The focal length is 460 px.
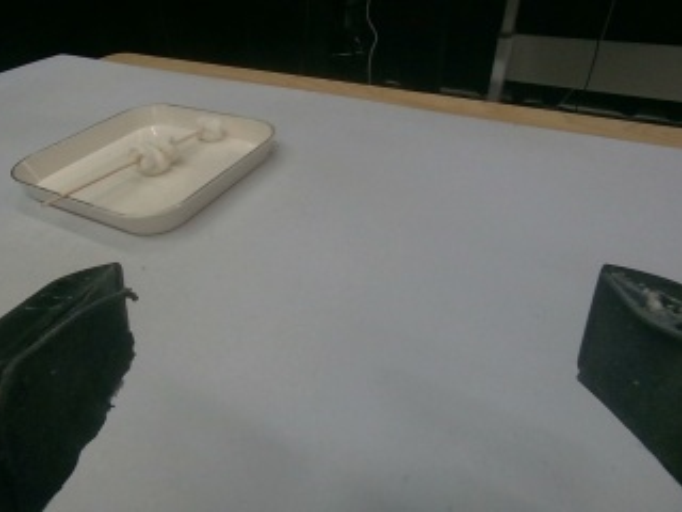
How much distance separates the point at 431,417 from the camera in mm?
180

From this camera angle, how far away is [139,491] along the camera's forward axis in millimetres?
155

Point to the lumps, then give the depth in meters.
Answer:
[152,156], 0.341 meters

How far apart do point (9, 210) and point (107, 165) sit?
0.076m

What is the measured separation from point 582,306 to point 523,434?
8.2 centimetres

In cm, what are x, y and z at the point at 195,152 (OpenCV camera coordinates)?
(-11.6, -8.2, 36.0)

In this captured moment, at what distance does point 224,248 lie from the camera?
0.865 feet

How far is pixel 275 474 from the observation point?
16.1cm

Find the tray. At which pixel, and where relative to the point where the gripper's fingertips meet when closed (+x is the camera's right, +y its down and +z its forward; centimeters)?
(163,218), offset (-10.4, -2.8, 15.1)

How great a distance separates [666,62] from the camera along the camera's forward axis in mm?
1445

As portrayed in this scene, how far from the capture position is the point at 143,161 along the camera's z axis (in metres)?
0.340

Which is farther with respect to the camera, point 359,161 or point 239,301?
point 359,161

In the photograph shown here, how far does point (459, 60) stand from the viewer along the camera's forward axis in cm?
170.4

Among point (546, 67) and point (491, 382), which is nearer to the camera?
point (491, 382)

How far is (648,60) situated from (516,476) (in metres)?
1.692

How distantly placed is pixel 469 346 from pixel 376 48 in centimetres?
183.9

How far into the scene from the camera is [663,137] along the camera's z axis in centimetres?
40.4

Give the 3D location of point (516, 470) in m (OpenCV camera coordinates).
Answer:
(0.060, 0.074, 0.164)

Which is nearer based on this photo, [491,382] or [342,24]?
[491,382]
